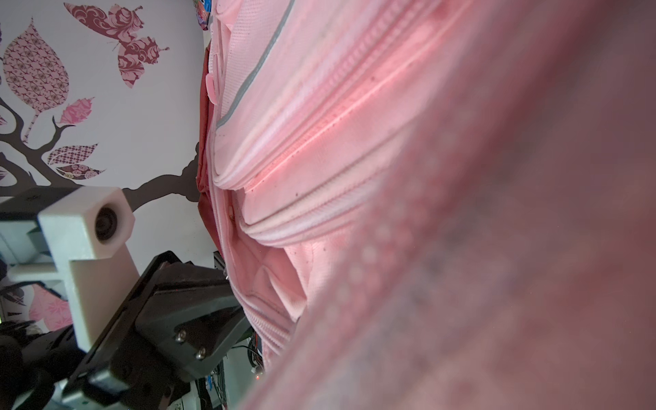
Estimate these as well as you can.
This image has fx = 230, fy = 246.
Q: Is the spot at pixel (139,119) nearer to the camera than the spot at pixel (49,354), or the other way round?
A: spot at pixel (49,354)
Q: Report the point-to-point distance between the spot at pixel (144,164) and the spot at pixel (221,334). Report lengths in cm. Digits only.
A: 61.3
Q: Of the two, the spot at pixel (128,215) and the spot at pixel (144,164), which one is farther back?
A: spot at pixel (144,164)
